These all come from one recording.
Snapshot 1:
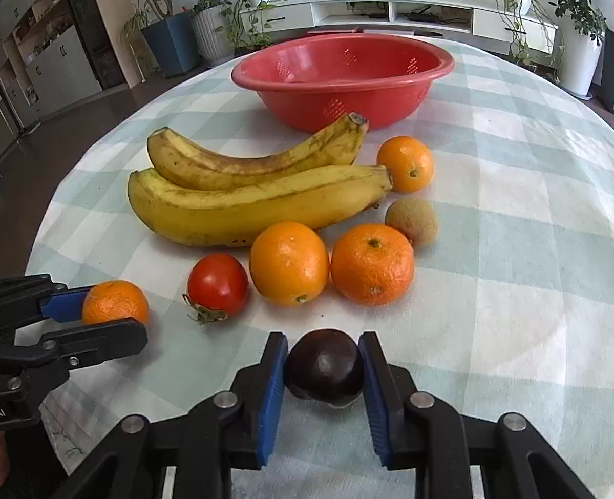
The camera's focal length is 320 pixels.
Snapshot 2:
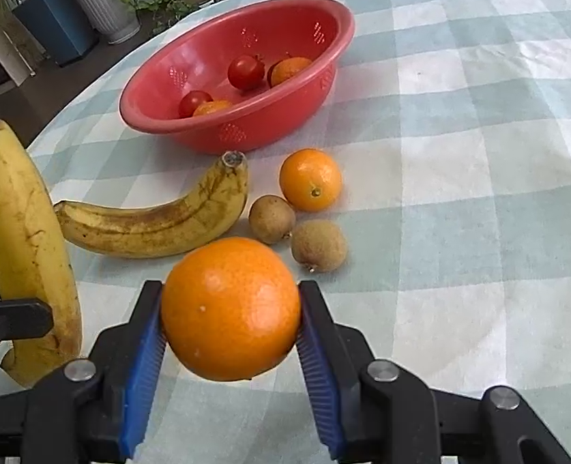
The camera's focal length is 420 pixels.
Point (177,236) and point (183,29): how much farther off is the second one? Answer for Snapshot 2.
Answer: about 29.2 cm
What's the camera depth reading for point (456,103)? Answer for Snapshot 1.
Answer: about 26.5 cm
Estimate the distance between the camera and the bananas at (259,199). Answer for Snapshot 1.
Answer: about 15.7 cm
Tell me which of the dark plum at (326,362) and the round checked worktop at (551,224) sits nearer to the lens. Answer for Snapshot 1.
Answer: the dark plum
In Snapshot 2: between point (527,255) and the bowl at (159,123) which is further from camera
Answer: the bowl at (159,123)
